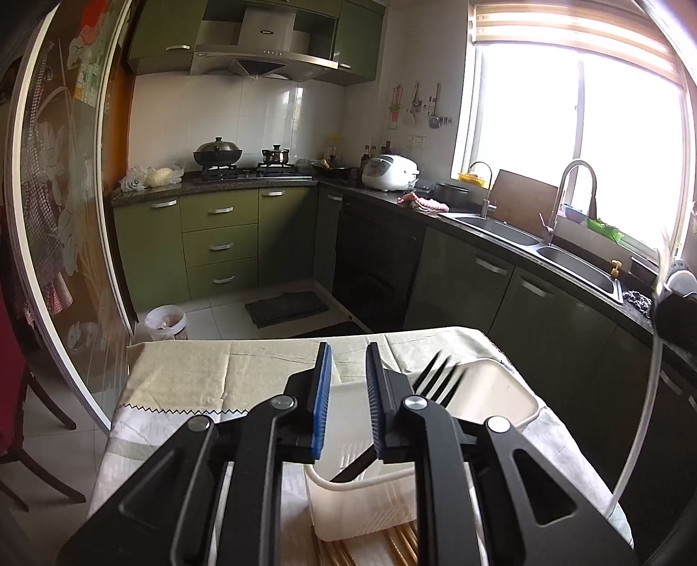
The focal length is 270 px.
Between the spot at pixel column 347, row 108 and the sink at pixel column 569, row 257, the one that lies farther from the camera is the spot at pixel column 347, row 108.
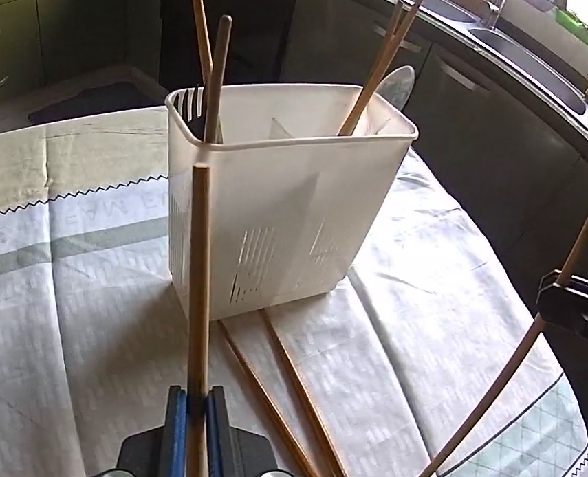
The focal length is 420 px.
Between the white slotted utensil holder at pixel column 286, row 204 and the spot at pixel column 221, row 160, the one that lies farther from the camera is the white slotted utensil holder at pixel column 286, row 204.
